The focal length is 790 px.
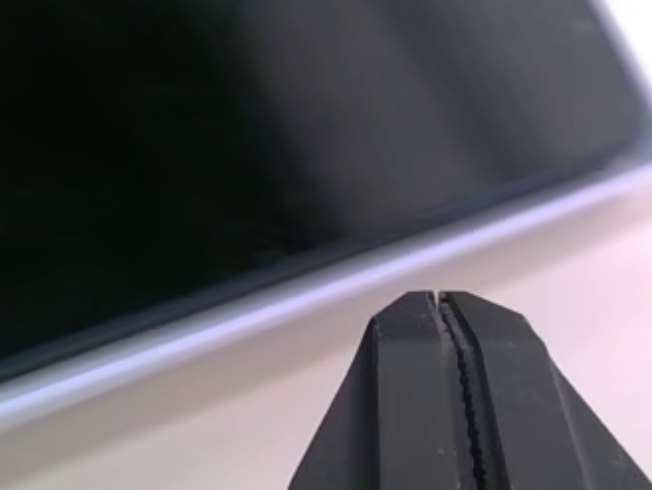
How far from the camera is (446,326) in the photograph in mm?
83

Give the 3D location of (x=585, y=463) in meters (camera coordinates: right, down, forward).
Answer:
(0.022, 0.018, 0.064)

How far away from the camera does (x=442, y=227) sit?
140 millimetres

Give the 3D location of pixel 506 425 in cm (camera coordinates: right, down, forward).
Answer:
(1.6, 1.6, 6.6)

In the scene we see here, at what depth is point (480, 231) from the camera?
0.143 m

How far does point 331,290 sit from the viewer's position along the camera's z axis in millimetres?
128

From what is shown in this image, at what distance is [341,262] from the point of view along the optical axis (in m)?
0.129

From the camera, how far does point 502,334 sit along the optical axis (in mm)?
78

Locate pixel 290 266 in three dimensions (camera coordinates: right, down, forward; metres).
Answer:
(-0.006, 0.004, 0.125)

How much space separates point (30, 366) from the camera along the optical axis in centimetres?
11.1

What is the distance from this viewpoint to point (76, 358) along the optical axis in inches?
4.50

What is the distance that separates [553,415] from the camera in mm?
68
